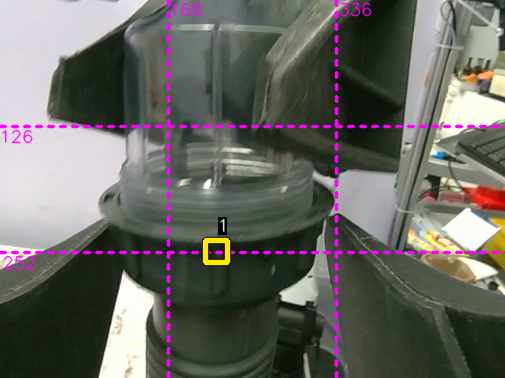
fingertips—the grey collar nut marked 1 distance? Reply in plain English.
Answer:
I'd put it at 0.055 metres.
